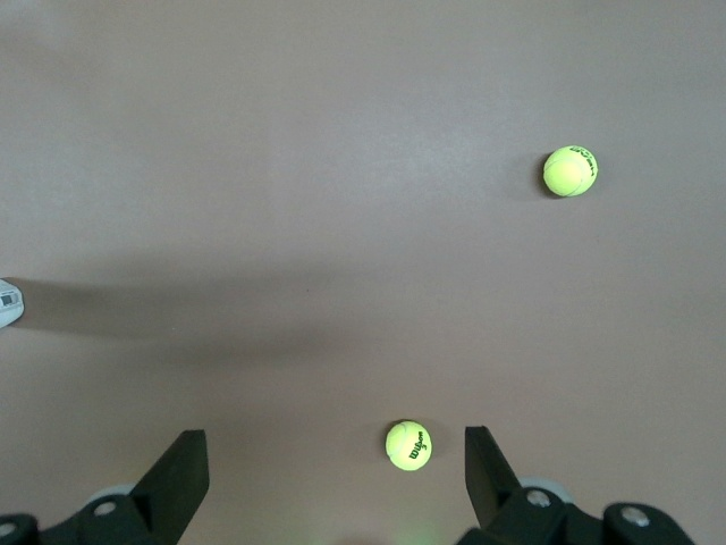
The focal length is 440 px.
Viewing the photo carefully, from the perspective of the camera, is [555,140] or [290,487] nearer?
[555,140]

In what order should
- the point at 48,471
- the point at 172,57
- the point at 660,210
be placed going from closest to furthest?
the point at 172,57 → the point at 660,210 → the point at 48,471

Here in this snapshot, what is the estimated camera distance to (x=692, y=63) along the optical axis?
60.1 cm

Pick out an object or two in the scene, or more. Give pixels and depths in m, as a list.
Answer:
- tennis ball [408, 445]: 0.633 m

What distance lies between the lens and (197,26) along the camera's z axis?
0.590m

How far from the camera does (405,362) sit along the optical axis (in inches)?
26.50

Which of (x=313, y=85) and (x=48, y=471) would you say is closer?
(x=313, y=85)

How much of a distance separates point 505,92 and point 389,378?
1.469 feet

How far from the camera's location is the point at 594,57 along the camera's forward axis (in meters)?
0.599

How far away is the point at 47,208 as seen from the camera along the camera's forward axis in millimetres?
630

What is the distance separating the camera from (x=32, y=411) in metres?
0.682

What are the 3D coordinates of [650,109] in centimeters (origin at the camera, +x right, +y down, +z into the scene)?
(40.0, -23.1, 61.1)

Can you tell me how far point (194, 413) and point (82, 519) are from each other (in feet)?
2.108

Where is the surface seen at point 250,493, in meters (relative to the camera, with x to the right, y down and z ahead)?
(-0.188, 0.356, 0.710)

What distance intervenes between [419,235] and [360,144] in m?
0.154

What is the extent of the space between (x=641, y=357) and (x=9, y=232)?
967 millimetres

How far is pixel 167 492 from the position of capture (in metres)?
0.125

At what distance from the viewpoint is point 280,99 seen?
23.88 inches
